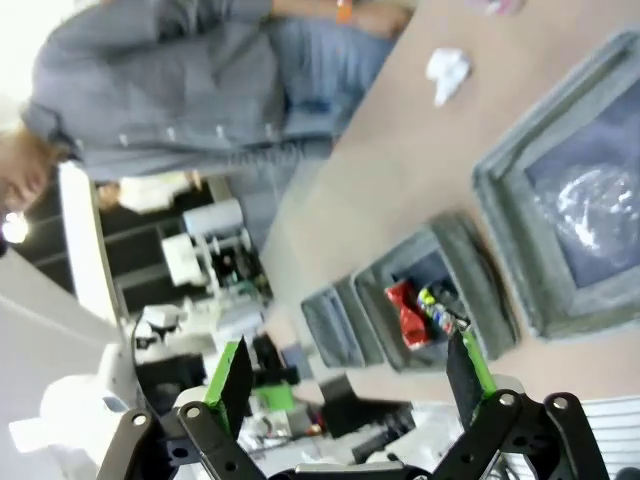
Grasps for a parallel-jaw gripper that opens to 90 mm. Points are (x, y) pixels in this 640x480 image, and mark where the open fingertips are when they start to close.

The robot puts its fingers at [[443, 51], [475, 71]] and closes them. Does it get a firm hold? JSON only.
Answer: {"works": true}

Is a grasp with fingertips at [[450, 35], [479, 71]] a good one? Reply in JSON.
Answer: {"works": false, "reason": "slips"}

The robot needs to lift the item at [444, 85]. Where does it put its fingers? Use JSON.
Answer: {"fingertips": [[442, 44], [467, 96]]}

